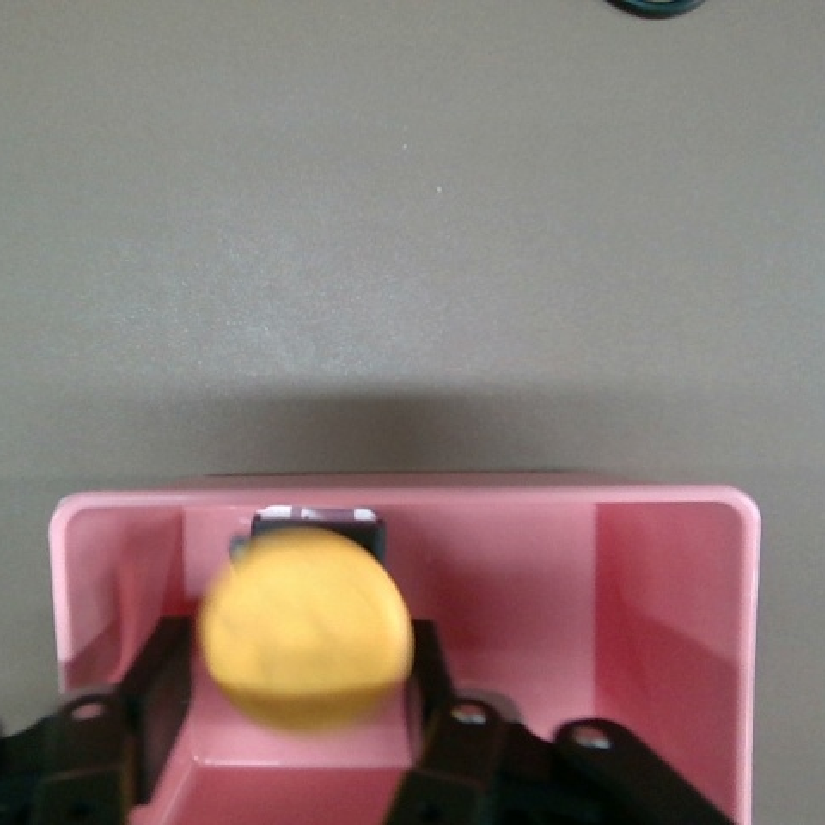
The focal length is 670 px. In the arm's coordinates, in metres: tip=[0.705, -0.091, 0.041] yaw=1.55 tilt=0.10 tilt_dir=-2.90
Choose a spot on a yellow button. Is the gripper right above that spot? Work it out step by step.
Yellow button: at (306, 628)
Where the gripper would land: (300, 657)
Offset right in the image ≈ 0.005 m
Offset up in the image ≈ 0.020 m
Image right, in the arm's axes = (cos(yaw), sin(yaw)) = (cos(1.55), sin(1.55)) = (0.021, 1.000)
Image up, in the arm's axes = (-sin(yaw), cos(yaw)) = (-1.000, 0.021)
Move = offset right × image right + offset up × image up = 0.005 × (0.021, 1.000) + 0.020 × (-1.000, 0.021) = (-0.020, 0.005) m
New position = tip + move = (0.705, -0.091) + (-0.020, 0.005) = (0.685, -0.086) m
Length of the move = √((-0.020)² + 0.005²) = 0.021 m
Lined up (within 0.02 m)? 0.021 ≥ 0.02, so no
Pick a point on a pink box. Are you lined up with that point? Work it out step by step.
Pink box: at (650, 585)
Where the gripper would land: (300, 657)
Offset right in the image ≈ 0.091 m
Offset up in the image ≈ 0.015 m
Image right, in the arm's axes = (cos(yaw), sin(yaw)) = (cos(1.55), sin(1.55)) = (0.021, 1.000)
Image up, in the arm's axes = (-sin(yaw), cos(yaw)) = (-1.000, 0.021)
Move = offset right × image right + offset up × image up = 0.091 × (0.021, 1.000) + 0.015 × (-1.000, 0.021) = (-0.013, 0.091) m
New position = tip + move = (0.705, -0.091) + (-0.013, 0.091) = (0.692, 0.000) m
Length of the move = √((-0.013)² + 0.091²) = 0.092 m
Lined up (within 0.02 m)? 0.092 ≥ 0.02, so no
